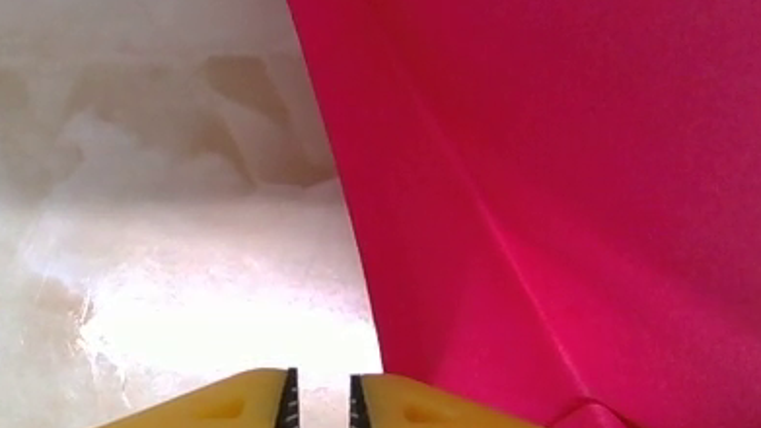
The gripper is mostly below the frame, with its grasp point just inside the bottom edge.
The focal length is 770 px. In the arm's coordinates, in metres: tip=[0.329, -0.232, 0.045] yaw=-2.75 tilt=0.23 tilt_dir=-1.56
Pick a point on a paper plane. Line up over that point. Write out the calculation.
Paper plane: at (647, 104)
Going straight down, the gripper lands at: (309, 291)
Error right in the image ≈ 0.053 m
Error up in the image ≈ 0.031 m
Image right, in the arm's axes = (cos(yaw), sin(yaw)) = (cos(-2.75), sin(-2.75)) = (-0.924, -0.382)
Image up, in the arm's axes = (-sin(yaw), cos(yaw)) = (0.382, -0.924)
Move = error right × image right + error up × image up = 0.053 × (-0.924, -0.382) + 0.031 × (0.382, -0.924) = (-0.037, -0.049) m
Target = tip + move = (0.329, -0.232) + (-0.037, -0.049) = (0.292, -0.281) m
Length of the move = √((-0.037)² + (-0.049)²) = 0.061 m
Lined up before moving (within 0.02 m)? 0.061 ≥ 0.02, so no
